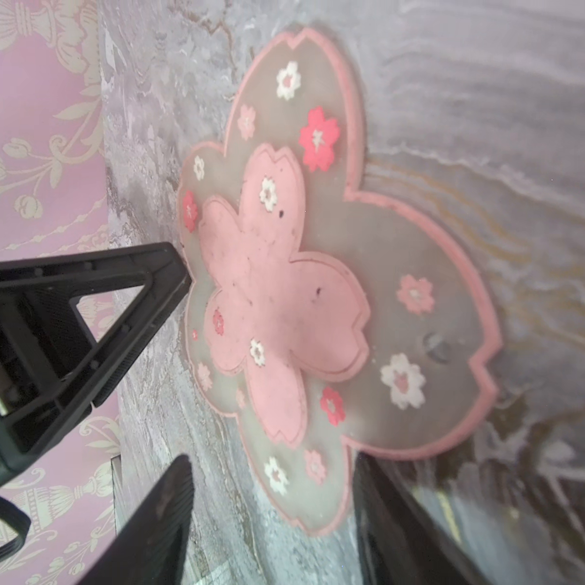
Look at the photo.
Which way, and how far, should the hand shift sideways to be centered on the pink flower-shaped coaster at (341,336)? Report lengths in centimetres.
right by 2.2
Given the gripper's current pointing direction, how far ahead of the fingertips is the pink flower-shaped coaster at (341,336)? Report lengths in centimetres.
1.7
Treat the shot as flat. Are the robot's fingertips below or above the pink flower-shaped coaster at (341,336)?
below
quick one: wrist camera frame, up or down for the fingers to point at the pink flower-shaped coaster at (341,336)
up
